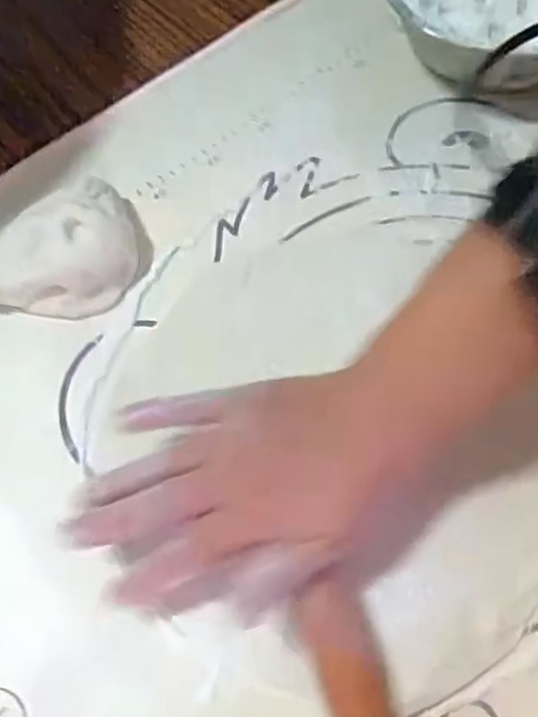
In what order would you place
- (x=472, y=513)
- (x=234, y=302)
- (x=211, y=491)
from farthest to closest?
(x=234, y=302) > (x=472, y=513) > (x=211, y=491)

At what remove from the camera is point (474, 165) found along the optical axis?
430 mm

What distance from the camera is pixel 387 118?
17.73 inches

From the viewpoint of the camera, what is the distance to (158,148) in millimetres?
443

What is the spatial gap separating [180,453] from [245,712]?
12.5cm

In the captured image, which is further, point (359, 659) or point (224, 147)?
point (224, 147)

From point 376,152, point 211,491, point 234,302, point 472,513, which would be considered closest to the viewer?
point 211,491

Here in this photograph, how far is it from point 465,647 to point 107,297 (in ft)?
0.886

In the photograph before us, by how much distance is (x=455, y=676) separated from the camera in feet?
0.983

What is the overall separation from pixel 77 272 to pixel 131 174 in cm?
8.2

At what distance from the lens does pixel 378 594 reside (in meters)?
0.319

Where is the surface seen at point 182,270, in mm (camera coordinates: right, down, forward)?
(-52, -53, 408)

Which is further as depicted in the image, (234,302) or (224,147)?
(224,147)

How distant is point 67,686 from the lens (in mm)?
318

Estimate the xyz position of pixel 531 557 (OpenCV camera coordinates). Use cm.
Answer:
(13.0, 9.9, 32.4)

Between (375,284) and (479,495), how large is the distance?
0.136 metres

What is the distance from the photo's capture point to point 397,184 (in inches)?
16.70

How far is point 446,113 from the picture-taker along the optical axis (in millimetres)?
450

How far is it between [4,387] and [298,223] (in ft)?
0.651

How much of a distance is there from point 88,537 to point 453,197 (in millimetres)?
293

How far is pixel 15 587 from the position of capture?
33.6 centimetres

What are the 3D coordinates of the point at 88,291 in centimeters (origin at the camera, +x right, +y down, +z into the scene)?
(-10.5, -3.9, 39.5)

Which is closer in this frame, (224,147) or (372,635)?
(372,635)
